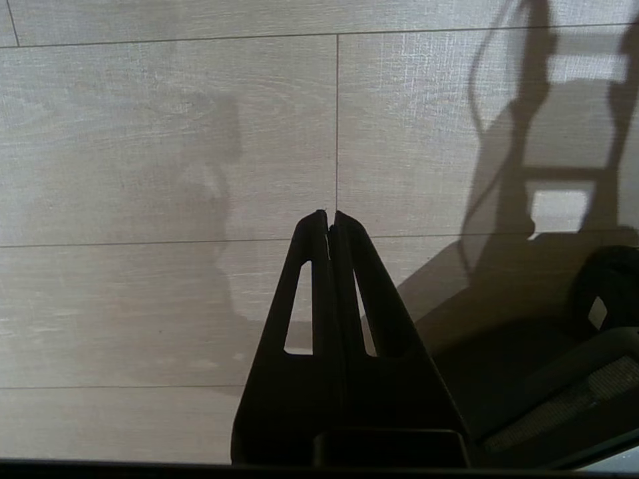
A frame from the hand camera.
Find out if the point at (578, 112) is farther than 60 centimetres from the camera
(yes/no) no
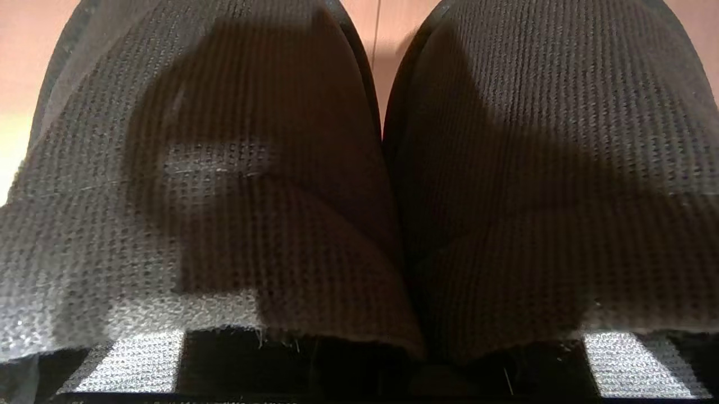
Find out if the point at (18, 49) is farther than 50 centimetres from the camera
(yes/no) no
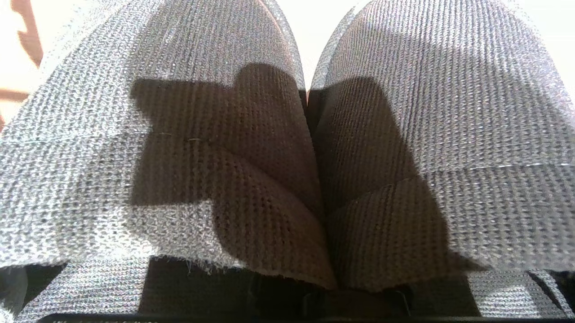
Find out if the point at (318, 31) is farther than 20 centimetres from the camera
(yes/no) yes
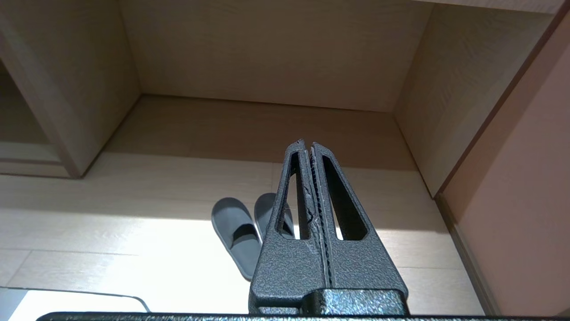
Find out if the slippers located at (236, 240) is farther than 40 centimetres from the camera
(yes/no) yes
